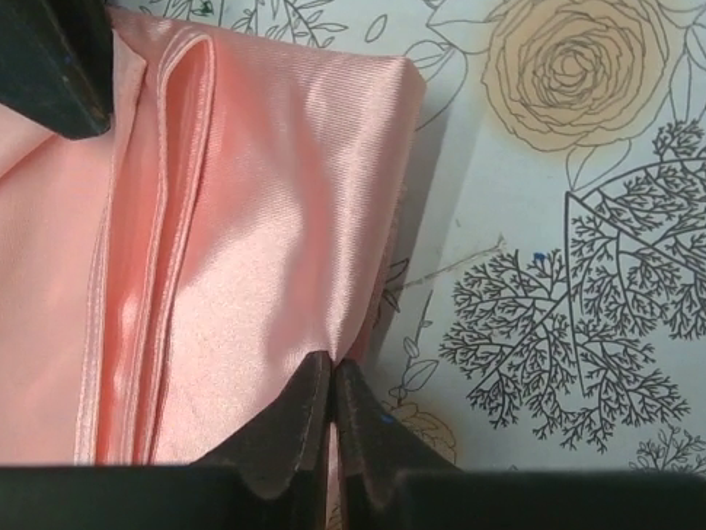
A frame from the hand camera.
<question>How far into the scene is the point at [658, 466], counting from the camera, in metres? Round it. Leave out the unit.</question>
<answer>0.14</answer>
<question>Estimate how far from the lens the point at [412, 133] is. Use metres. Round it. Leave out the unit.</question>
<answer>0.14</answer>
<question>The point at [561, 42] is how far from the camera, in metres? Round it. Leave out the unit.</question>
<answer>0.13</answer>
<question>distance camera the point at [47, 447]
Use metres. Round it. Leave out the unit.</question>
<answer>0.19</answer>
